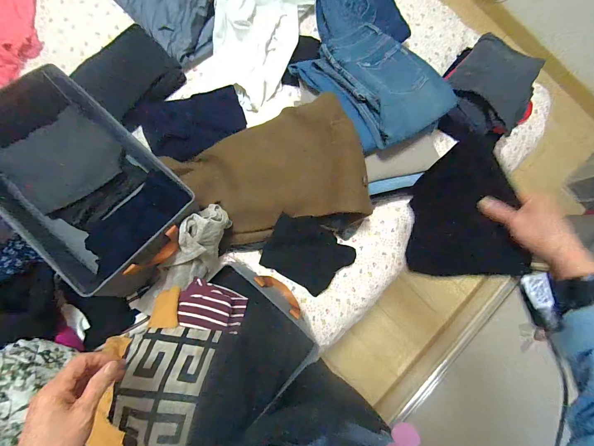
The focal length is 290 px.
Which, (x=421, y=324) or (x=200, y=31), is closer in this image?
(x=200, y=31)

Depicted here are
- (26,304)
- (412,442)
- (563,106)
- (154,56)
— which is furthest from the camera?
(563,106)

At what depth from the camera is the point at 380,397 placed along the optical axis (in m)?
1.390

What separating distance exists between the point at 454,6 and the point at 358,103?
161.4 cm

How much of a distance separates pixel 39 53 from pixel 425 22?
3.904 feet

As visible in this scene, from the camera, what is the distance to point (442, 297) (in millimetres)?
1374

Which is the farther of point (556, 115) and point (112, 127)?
point (556, 115)

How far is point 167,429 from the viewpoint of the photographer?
486mm

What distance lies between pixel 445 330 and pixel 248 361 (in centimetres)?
108.5

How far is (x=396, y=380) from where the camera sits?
4.498ft

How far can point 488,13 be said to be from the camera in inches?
64.14

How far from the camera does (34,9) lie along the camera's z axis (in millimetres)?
856

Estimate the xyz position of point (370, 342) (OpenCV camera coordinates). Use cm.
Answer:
(37.3, 60.7, 148.2)

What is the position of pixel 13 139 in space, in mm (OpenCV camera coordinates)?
(-680, -200, 698)

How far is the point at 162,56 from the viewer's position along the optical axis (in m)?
0.847

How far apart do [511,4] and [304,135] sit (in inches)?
64.49

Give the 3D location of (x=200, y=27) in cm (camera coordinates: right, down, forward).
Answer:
(-28.2, -57.3, 85.1)

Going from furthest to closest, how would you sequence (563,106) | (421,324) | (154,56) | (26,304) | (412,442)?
1. (563,106)
2. (421,324)
3. (154,56)
4. (26,304)
5. (412,442)

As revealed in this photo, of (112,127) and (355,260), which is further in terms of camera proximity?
(355,260)

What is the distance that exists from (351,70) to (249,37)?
1.047ft

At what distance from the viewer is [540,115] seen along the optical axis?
912mm

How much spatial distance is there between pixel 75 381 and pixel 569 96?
2.512 m

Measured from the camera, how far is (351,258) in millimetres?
840
